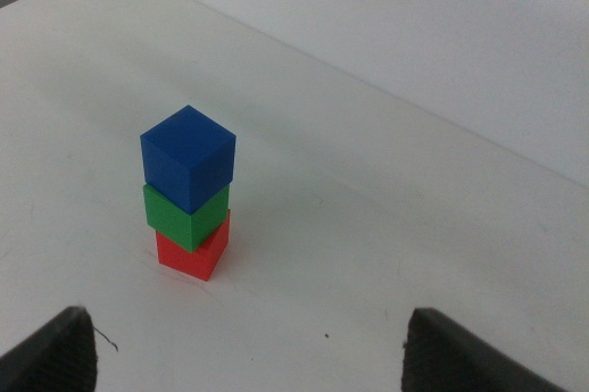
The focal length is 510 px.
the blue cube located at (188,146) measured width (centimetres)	8
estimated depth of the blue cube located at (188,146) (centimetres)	36
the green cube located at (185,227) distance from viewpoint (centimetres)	41
